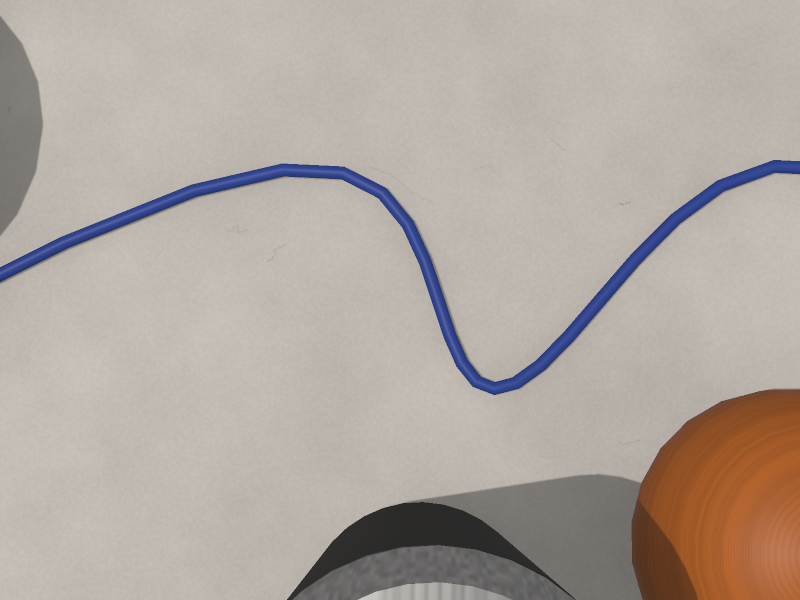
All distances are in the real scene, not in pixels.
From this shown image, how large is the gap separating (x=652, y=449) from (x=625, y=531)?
0.79 inches

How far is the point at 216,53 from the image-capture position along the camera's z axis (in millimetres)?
291

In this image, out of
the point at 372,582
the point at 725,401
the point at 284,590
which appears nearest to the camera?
the point at 372,582

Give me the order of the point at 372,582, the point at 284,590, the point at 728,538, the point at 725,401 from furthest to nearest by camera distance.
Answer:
1. the point at 284,590
2. the point at 725,401
3. the point at 728,538
4. the point at 372,582

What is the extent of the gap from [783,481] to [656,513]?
27 mm

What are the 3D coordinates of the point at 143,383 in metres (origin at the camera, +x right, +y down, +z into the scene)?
(-0.060, 0.020, 0.281)

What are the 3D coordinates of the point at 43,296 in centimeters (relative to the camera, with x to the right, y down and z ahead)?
(-8.5, -0.1, 28.3)

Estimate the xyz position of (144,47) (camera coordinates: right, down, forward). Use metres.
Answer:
(-0.062, -0.061, 0.291)

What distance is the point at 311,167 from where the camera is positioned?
0.932 feet

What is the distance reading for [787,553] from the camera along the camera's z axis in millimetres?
218

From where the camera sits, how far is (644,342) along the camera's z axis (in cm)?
28.2

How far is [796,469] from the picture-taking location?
0.731 feet

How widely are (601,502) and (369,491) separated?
2.12 inches

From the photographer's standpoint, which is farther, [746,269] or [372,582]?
[746,269]

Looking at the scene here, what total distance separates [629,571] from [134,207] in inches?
5.66

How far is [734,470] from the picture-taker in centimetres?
22.7

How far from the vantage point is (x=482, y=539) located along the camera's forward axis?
0.175 metres

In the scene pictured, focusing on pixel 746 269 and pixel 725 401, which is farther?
pixel 746 269

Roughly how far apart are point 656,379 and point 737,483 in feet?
0.190

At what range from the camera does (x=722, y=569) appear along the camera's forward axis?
0.730 feet

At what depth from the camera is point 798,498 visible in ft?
0.723

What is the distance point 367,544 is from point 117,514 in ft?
0.412
